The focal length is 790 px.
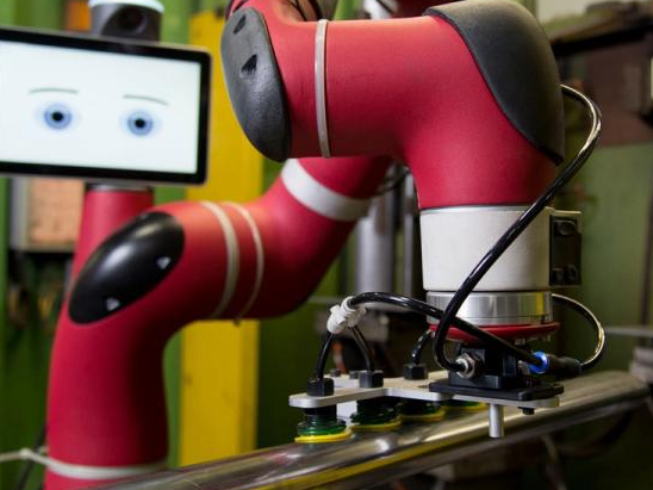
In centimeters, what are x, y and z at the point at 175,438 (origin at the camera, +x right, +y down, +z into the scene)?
(-43, 55, 225)

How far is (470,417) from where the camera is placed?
69 centimetres

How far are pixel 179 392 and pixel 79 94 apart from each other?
4.32 feet

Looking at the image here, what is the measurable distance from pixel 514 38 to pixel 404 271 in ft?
3.66

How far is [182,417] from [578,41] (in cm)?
143

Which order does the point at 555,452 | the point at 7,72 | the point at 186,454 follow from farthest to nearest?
the point at 186,454 → the point at 555,452 → the point at 7,72

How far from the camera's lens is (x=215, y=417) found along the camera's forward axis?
2.09m

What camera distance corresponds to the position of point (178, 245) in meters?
1.00

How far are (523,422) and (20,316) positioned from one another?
1661 millimetres

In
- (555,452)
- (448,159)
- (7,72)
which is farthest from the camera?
(555,452)

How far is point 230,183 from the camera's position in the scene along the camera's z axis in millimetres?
2068

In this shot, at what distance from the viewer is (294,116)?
0.58 m

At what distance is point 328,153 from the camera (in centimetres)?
61

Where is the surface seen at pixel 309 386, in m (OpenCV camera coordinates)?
(-0.01, 0.11, 0.64)

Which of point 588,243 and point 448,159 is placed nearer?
point 448,159

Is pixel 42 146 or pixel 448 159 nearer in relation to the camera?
pixel 448 159

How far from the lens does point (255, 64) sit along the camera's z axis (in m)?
0.58

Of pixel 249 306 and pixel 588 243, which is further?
pixel 588 243

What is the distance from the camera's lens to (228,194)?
6.82ft

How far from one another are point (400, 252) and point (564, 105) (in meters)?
1.18

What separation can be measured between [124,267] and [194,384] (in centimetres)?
123

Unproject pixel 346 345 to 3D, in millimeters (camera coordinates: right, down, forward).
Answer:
(40, 212, 1685)

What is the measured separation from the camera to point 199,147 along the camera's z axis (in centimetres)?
119
